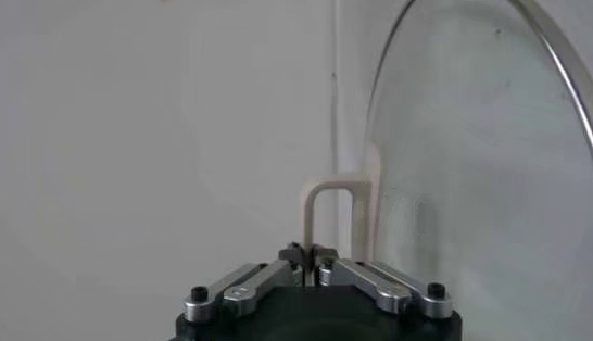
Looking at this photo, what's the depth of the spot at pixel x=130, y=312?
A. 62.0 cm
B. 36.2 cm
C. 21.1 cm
A
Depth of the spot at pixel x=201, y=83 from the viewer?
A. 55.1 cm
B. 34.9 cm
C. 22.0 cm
A
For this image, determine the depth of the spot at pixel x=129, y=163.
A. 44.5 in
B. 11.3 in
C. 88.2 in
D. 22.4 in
D
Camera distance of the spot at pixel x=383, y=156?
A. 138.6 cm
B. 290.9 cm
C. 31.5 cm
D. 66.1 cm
C
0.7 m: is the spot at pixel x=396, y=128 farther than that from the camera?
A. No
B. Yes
A
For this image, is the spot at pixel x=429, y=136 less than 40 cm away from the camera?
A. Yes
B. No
A
